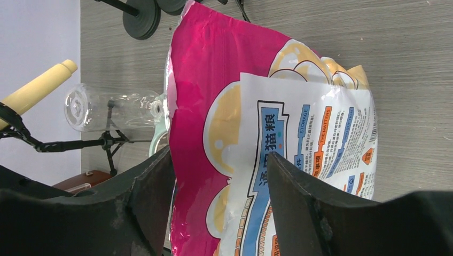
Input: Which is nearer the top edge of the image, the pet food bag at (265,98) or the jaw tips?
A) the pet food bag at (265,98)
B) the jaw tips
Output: A
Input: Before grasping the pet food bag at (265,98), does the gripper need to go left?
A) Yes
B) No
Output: B
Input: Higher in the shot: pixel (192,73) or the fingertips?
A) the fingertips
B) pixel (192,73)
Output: B
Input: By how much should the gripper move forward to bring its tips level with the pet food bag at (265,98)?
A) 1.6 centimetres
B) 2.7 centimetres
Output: B
